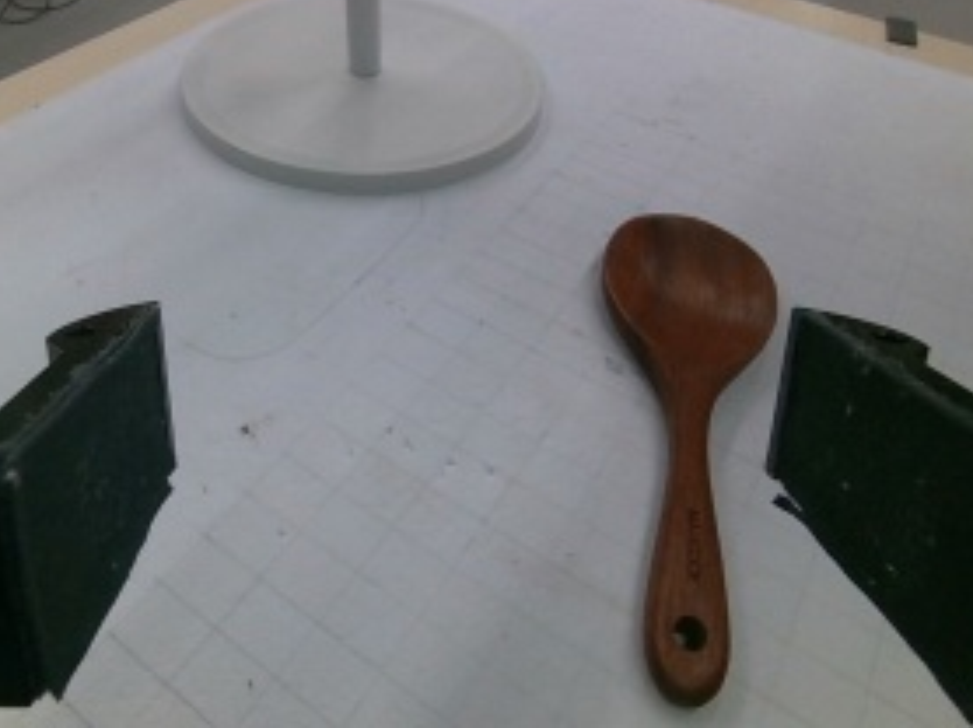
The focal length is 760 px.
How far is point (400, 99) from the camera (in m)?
0.42
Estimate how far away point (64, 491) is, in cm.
7.1
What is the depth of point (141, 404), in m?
0.09
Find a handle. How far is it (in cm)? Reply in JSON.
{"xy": [687, 614], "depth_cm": 22.0}
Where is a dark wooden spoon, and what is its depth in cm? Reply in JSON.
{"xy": [687, 281], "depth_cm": 32.7}
